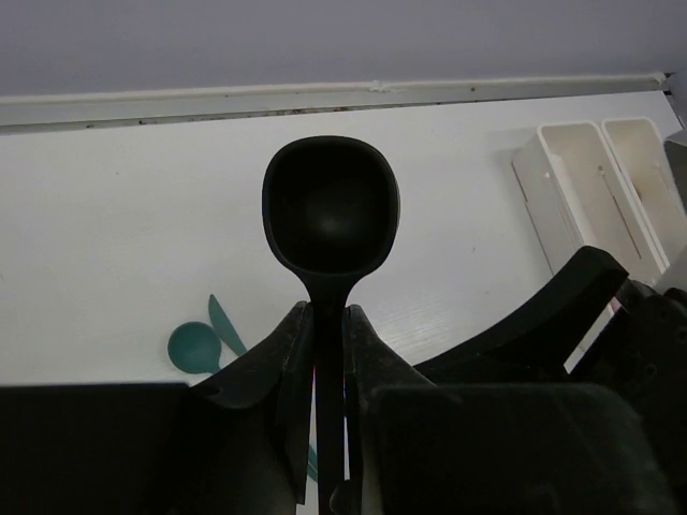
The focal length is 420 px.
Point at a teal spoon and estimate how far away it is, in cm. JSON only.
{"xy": [194, 346], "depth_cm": 34.9}
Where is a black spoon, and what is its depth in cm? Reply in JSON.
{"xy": [330, 190], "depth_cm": 14.2}
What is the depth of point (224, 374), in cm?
8.4
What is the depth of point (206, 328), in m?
0.354
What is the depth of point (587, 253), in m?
0.161
